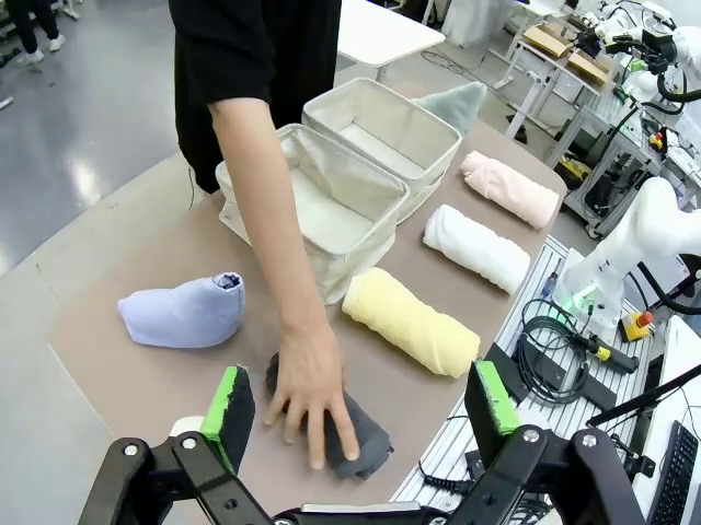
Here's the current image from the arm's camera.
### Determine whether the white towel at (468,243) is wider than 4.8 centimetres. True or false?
True

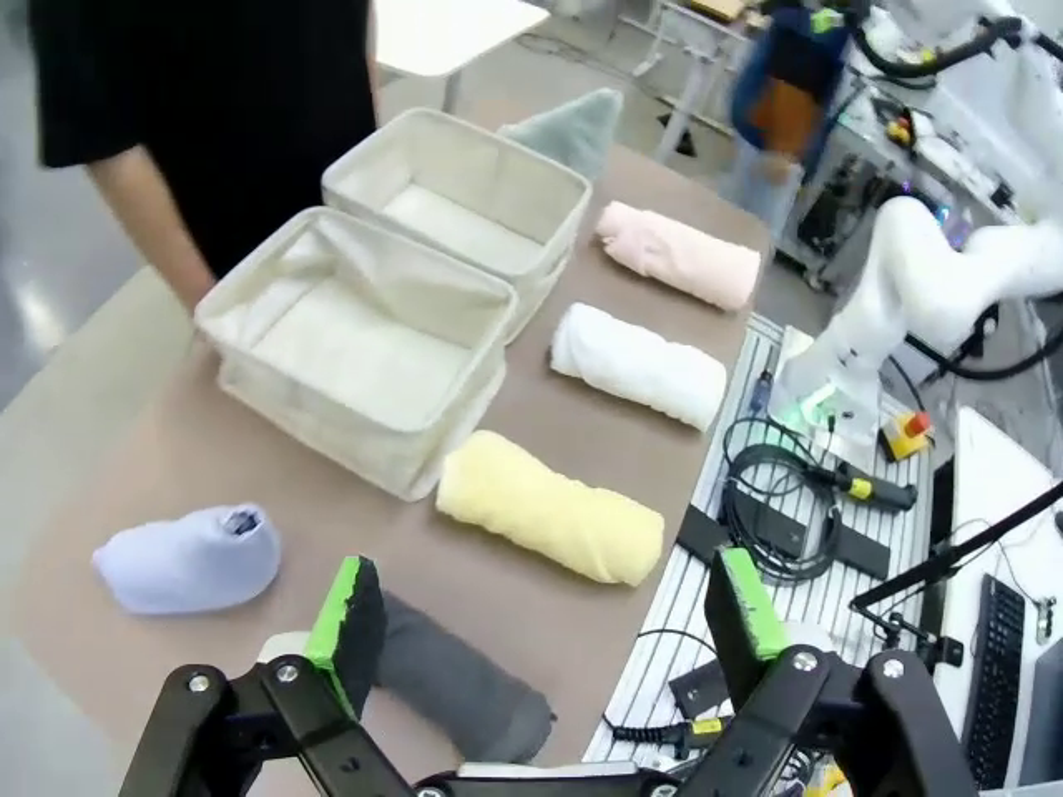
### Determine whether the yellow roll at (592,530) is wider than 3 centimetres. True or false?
True

